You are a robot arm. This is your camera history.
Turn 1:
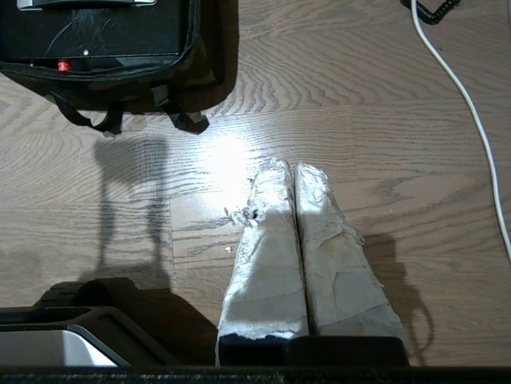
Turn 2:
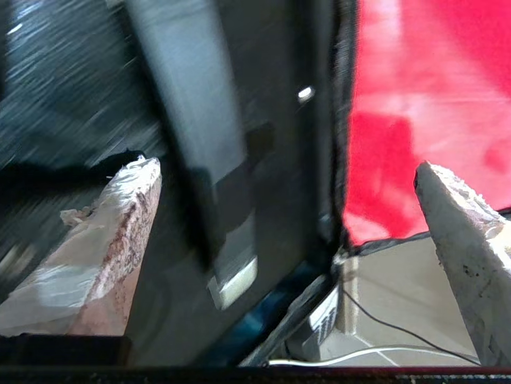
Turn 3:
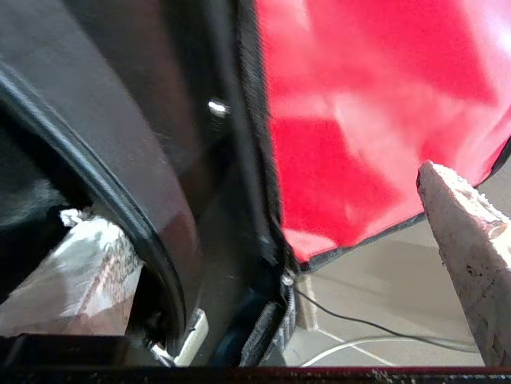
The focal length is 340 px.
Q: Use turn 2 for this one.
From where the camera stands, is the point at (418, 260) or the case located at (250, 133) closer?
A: The case located at (250, 133).
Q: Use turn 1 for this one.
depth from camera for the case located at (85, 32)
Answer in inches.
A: About 18.6 inches.
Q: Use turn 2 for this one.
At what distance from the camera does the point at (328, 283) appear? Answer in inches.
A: About 10.6 inches.
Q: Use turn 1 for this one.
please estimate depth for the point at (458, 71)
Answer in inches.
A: About 22.3 inches.
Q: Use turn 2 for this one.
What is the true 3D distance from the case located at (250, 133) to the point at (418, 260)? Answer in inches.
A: About 14.6 inches.
